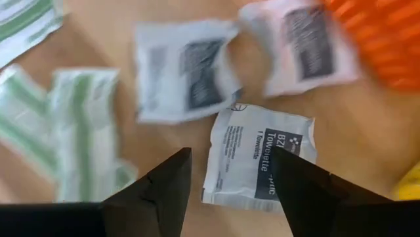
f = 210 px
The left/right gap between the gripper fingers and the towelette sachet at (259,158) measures 1cm right.
